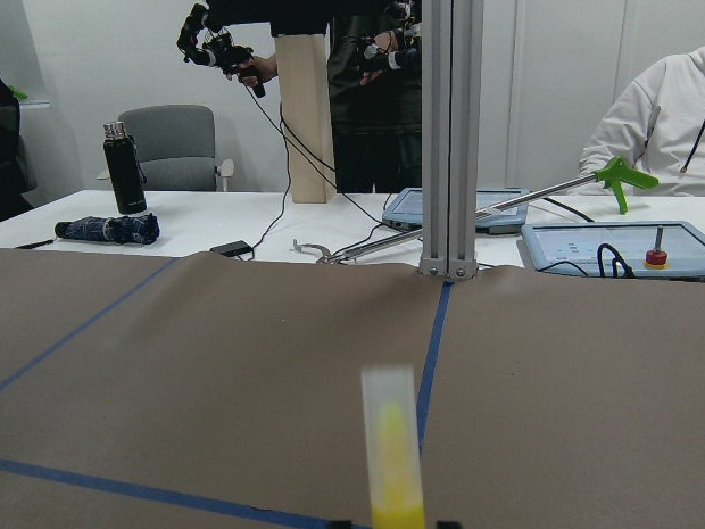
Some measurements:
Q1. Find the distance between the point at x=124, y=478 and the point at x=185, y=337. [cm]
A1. Roughly 19.8 centimetres.

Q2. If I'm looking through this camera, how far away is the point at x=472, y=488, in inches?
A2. Somewhere near 14.1 inches.

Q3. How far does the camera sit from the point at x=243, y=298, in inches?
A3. 25.4 inches.

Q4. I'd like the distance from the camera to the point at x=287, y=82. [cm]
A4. Its depth is about 124.6 centimetres.

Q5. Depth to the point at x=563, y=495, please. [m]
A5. It's about 0.350 metres away.

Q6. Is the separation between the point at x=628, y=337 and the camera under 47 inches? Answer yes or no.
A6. Yes

